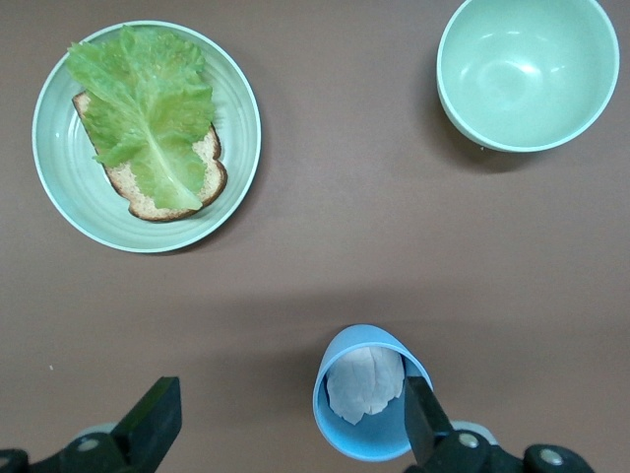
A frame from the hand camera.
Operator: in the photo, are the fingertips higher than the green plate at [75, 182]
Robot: No.
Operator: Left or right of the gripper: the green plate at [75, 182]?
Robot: Left.
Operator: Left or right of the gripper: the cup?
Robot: Right.
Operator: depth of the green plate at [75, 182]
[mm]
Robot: 340 mm.
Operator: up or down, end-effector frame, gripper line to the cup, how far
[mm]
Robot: Down: 87 mm.
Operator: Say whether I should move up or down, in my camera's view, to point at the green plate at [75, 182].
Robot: Up.
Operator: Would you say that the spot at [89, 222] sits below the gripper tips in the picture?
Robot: No.
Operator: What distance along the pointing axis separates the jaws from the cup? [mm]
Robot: 97 mm.
